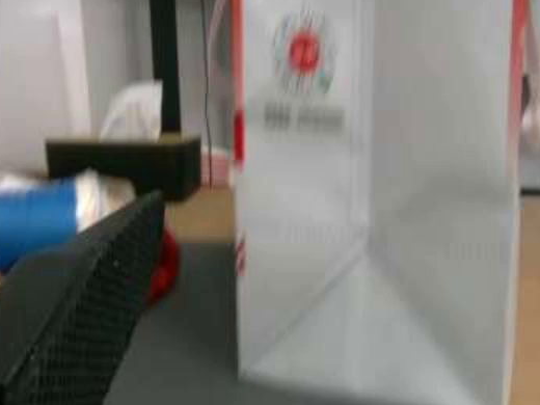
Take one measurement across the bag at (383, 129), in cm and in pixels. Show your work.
Real size: about 18.5 cm
Edge pixels: (234, 123), (518, 135)
Size in the image = sqrt((518 - 234)^2 + (135 - 123)^2) = 284 px
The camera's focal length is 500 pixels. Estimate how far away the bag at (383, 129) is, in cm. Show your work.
Distance from the camera = focal length * real size / size in the image = 500 * 18.5 / 284 = 32.6 cm
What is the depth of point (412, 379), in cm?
33.6
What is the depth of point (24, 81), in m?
0.846
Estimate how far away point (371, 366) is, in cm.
34.6
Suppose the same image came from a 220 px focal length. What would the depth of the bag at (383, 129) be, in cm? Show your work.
Distance from the camera = focal length * real size / size in the image = 220 * 18.5 / 284 = 14.3 cm
